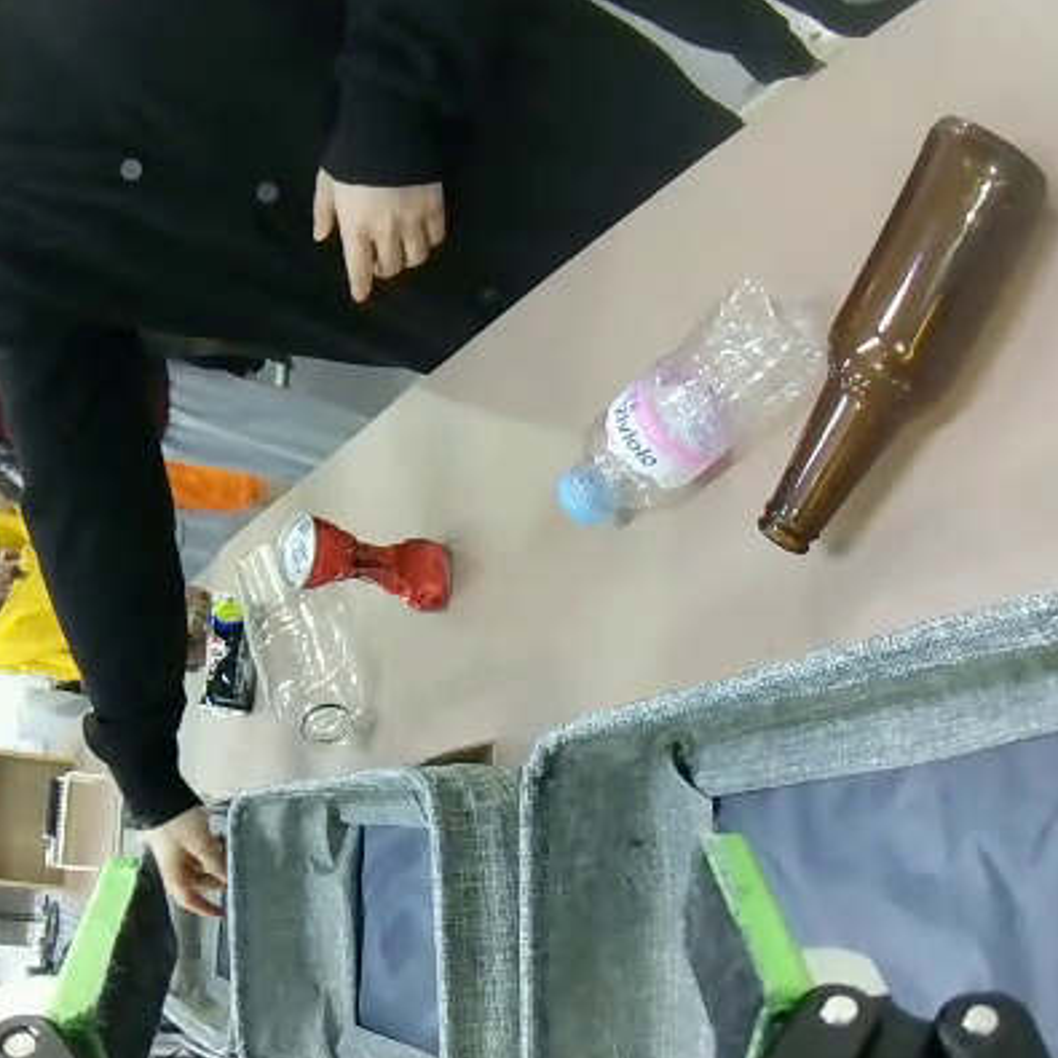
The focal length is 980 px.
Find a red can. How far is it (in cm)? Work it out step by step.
Location: (368, 566)
Edges: (274, 546), (451, 579)
Size in pixels = √((451 - 274)² + (579 - 546)²) = 180 px
True size ≈ 12.9 cm
Distance from the camera = focal length · true size / size in pixels = 980 · 12.9 / 180 = 70.2 cm
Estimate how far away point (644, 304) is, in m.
0.55
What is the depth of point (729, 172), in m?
0.49
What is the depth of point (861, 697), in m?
0.35
